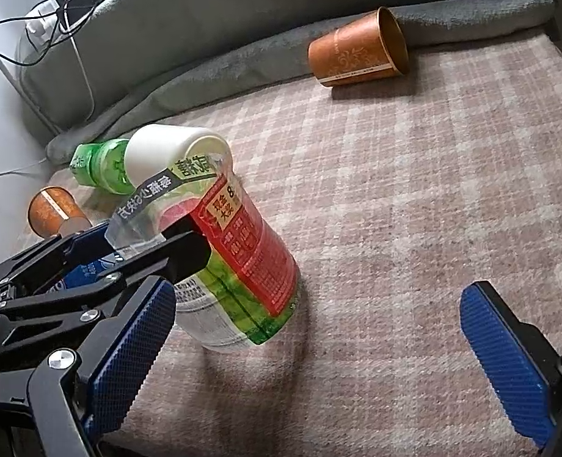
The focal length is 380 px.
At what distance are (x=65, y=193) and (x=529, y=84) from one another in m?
0.52

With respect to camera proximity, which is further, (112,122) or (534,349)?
(112,122)

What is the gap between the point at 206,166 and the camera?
0.18 m

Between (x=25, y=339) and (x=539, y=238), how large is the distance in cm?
25.6

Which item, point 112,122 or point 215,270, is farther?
point 112,122

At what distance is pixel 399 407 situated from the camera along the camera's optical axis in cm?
17.2

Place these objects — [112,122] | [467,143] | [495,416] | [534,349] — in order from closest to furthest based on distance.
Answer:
[534,349] → [495,416] → [467,143] → [112,122]

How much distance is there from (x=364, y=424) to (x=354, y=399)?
15mm

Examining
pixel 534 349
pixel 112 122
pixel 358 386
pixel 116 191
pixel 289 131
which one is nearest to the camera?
pixel 534 349

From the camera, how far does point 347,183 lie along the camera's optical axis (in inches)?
11.21

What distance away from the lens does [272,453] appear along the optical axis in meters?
0.19

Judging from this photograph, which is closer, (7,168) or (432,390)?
(432,390)

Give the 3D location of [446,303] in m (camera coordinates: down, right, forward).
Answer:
(0.044, 0.091, 0.193)

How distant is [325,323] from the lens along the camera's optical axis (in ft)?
0.73

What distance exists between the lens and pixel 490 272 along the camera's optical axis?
189 millimetres

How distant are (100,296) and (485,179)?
0.766 feet

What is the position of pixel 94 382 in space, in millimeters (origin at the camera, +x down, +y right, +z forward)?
(35, -41, 71)

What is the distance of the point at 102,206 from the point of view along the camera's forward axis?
0.45m

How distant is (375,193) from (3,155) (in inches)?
27.75

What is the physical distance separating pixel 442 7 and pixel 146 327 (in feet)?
1.25

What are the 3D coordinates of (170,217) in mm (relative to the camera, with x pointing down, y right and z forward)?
(-4, -51, 170)

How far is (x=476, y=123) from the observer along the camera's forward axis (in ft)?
0.84

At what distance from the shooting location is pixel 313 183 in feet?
0.99
